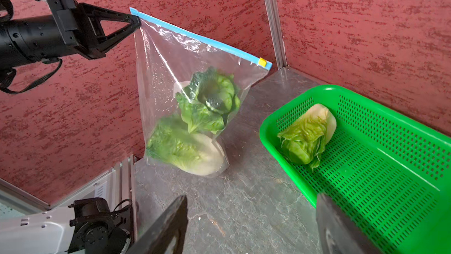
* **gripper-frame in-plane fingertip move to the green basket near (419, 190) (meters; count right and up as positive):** 0.34, -0.22
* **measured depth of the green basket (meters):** 0.37
